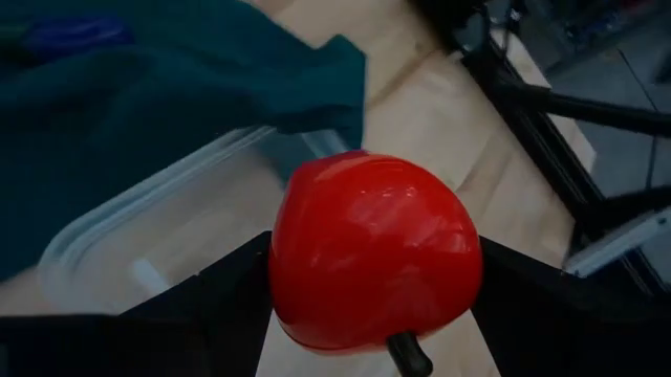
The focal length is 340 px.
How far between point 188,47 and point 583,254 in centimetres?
52.6

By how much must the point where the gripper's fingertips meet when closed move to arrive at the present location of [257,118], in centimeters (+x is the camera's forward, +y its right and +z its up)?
(6.5, -5.2, 5.7)

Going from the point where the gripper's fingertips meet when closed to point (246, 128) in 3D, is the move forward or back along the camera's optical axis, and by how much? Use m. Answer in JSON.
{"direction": "forward", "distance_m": 0.086}

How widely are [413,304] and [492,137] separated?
1.388ft

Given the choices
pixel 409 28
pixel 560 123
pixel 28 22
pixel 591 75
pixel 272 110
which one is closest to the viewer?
pixel 272 110

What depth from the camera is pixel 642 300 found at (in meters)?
0.511

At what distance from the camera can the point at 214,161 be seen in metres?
0.189

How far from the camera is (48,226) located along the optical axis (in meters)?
0.190

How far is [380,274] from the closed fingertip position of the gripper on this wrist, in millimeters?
33

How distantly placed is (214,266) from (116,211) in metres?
0.104

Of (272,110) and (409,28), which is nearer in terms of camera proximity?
(272,110)

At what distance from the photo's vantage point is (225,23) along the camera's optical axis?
0.929 feet

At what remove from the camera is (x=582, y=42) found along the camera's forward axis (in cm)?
255.5

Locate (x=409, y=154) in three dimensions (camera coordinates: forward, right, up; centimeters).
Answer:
(35.8, 7.5, 4.0)

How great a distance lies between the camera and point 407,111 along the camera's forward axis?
0.374 m

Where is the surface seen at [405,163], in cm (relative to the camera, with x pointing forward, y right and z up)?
(9.1, 1.8, 0.8)

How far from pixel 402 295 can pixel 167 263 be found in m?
0.189

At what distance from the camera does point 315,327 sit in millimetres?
80

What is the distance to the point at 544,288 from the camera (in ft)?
0.222

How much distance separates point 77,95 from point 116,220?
8.5 cm

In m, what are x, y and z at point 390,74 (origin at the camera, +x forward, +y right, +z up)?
(0.377, 0.058, 0.130)

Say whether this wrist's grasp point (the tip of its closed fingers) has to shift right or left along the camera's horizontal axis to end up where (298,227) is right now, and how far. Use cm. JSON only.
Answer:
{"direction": "left", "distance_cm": 1.9}

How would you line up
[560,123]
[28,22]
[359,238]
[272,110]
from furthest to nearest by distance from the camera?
[560,123], [28,22], [272,110], [359,238]

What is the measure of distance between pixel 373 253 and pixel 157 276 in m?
0.189

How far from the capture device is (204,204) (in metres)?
0.239

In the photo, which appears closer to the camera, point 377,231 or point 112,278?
point 377,231

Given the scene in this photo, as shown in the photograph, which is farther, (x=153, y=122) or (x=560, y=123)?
(x=560, y=123)
